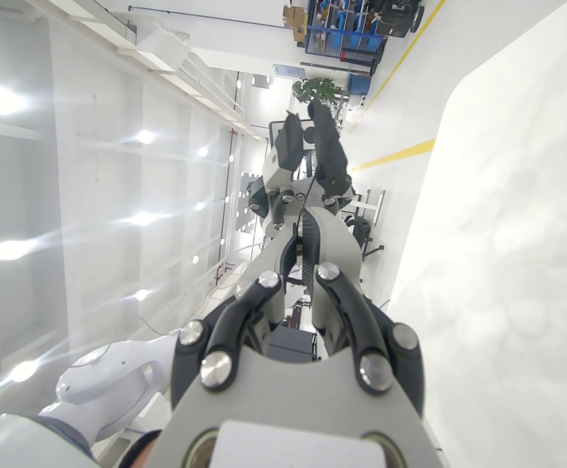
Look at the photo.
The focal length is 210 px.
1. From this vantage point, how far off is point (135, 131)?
~4.18 m
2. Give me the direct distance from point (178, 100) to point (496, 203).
~6.28 m
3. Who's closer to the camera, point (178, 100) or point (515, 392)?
point (515, 392)
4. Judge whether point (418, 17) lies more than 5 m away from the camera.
no
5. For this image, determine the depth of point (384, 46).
~3.78 m
